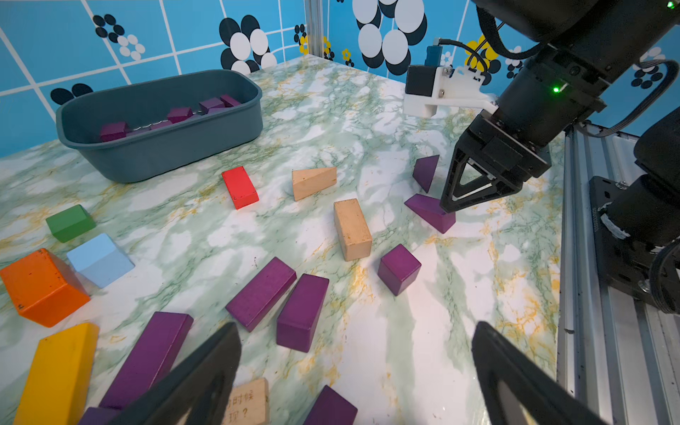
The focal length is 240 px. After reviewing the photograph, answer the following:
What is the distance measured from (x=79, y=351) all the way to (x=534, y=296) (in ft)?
1.31

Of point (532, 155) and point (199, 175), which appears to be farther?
point (199, 175)

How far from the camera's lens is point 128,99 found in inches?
14.84

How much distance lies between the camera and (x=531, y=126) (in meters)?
0.19

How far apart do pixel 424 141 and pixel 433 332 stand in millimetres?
311

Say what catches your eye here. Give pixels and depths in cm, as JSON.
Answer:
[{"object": "purple bar", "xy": [302, 312], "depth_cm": 20.5}, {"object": "purple wedge", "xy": [430, 214], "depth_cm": 29.6}, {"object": "purple block", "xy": [330, 406], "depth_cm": 17.4}]

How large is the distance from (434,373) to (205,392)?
7.08 inches

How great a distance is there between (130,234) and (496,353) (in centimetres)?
35.5

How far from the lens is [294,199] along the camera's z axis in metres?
0.31

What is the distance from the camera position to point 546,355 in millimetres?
207

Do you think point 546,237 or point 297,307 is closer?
point 297,307

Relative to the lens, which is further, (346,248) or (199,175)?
(199,175)

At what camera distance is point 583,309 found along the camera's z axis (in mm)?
239

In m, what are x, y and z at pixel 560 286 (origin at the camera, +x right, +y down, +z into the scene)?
(0.222, 0.087, 0.253)

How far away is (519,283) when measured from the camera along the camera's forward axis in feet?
0.83

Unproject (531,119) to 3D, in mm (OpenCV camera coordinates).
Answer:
(142, -59, 188)

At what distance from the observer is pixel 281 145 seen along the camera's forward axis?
40.6 cm

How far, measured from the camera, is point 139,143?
0.29 meters
